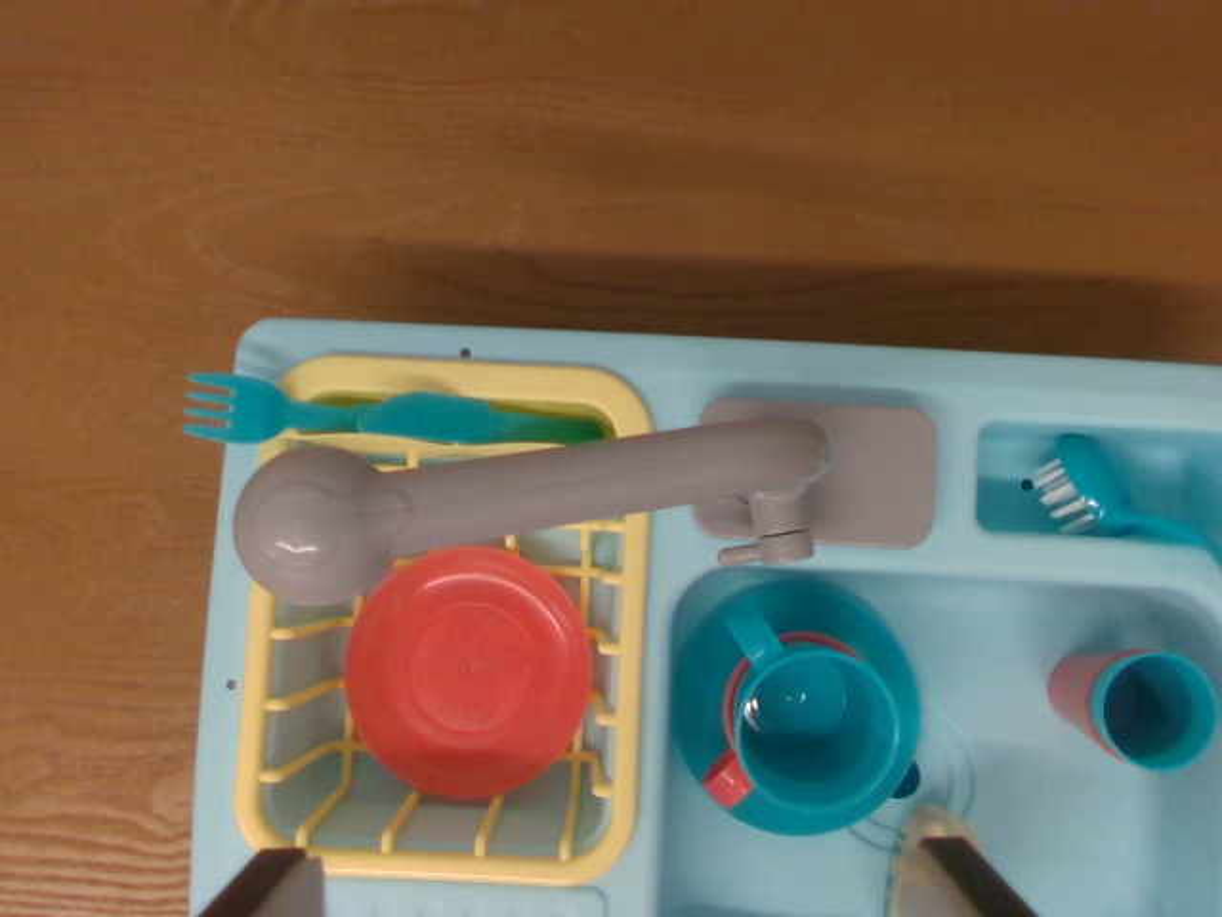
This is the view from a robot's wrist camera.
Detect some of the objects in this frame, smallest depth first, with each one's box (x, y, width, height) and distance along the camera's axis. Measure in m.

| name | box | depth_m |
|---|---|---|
| gray toy faucet | [235, 418, 594, 188] | 0.226 |
| teal knife | [357, 392, 246, 53] | 0.402 |
| teal fork | [183, 373, 187, 70] | 0.404 |
| teal brush | [1031, 436, 191, 129] | 0.425 |
| red cup | [703, 630, 158, 178] | 0.433 |
| yellow dish rack | [235, 355, 416, 530] | 0.437 |
| red cup | [1048, 650, 100, 108] | 0.443 |
| teal cup | [705, 608, 196, 206] | 0.451 |
| red bowl | [346, 548, 246, 251] | 0.463 |
| teal plate | [672, 573, 248, 262] | 0.470 |
| light blue toy sink | [191, 321, 1031, 596] | 0.477 |

